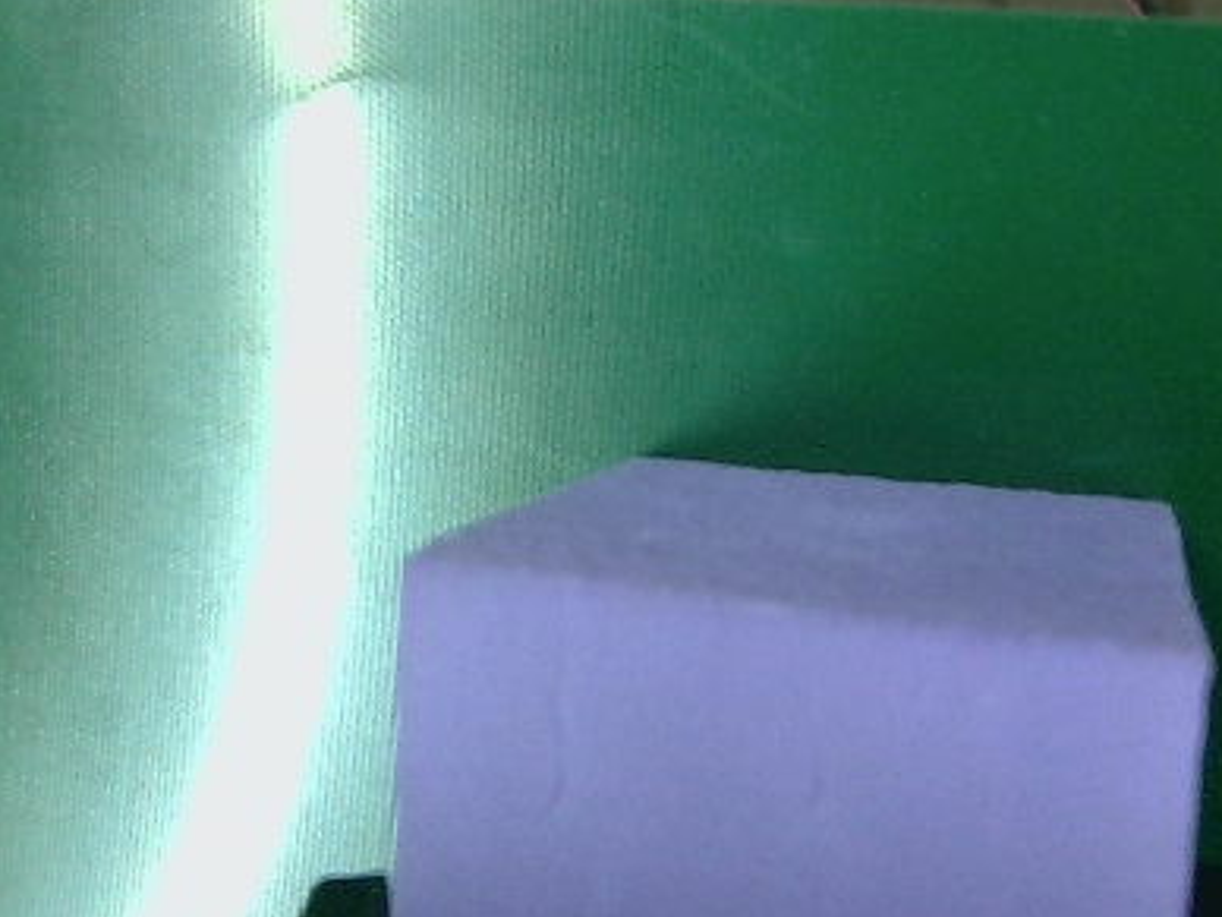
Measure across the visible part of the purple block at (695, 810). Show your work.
Real size ≈ 5.9 cm
Edges: (401, 799), (1191, 830)
Apparent size = √((1191 − 401)² + (830 − 799)²) = 791 px
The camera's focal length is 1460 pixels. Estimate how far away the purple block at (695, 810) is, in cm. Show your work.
Depth = focal length × real size / apparent size = 1460 × 5.9 / 791 = 10.9 cm
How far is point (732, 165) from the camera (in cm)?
15.9
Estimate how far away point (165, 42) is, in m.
0.178
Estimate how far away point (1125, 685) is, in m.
0.102
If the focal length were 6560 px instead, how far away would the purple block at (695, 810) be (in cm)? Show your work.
Depth = focal length × real size / apparent size = 6560 × 5.9 / 791 = 48.9 cm
